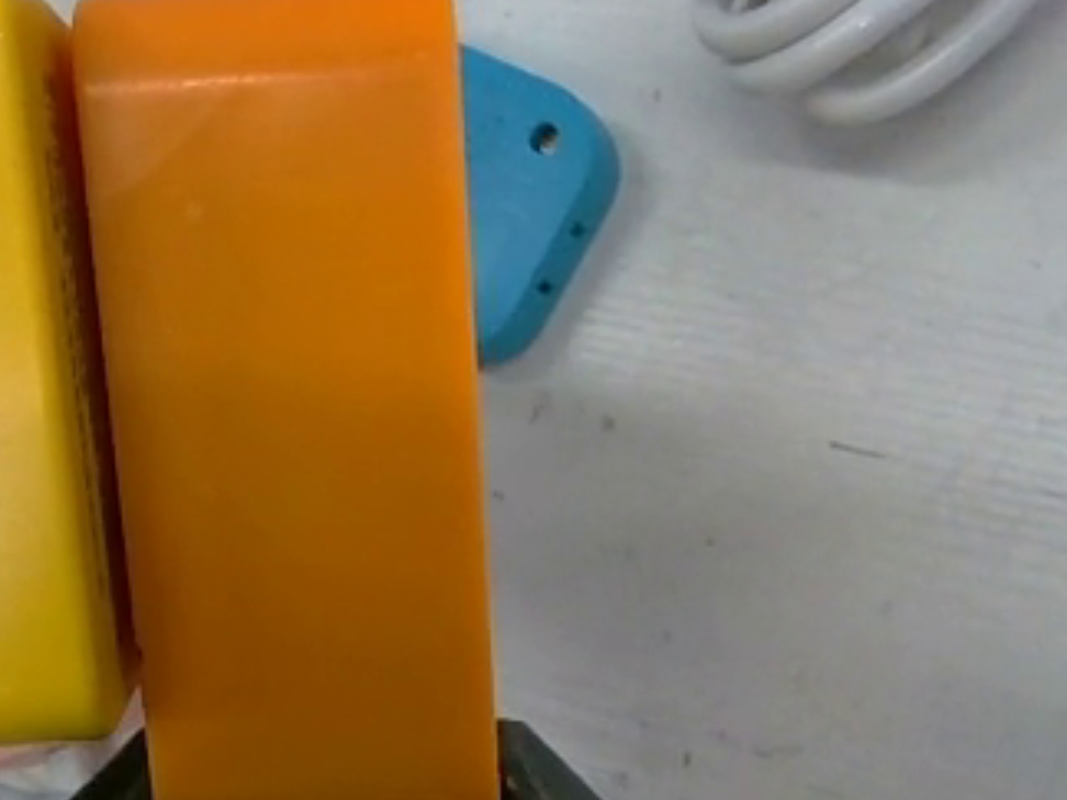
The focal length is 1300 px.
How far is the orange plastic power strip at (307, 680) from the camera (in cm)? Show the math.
True span ≈ 2.9 cm
Opposite edges: (146, 697), (490, 661)
Span in pixels = √((490 − 146)² + (697 − 661)²) = 346 px
Depth = focal length × true span ÷ span in pixels = 1300 × 2.9 ÷ 346 = 10.9 cm
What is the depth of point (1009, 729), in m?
0.224
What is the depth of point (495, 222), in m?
0.255
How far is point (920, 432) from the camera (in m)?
0.232
